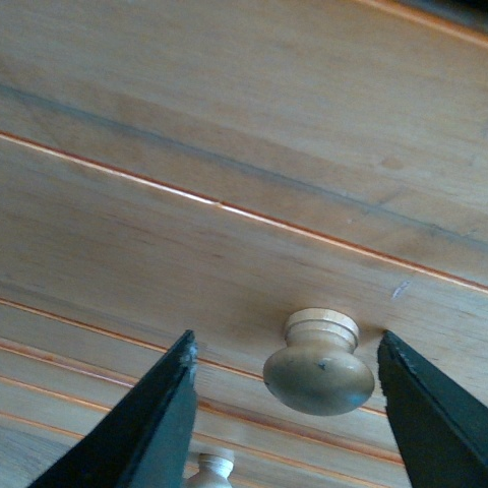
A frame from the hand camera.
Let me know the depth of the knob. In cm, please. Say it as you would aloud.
Eight centimetres.
